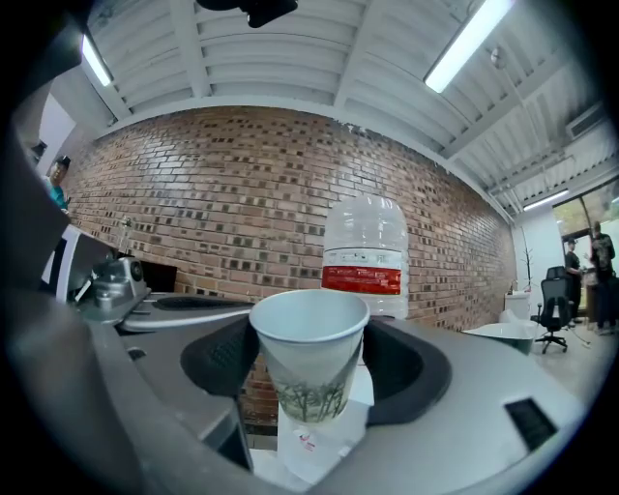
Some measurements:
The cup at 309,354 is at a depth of fifty-seven millimetres.
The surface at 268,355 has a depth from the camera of sixty-five millimetres.
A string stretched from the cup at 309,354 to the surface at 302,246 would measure seven hundred millimetres.
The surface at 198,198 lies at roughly six hundred ninety-three millimetres from the camera.
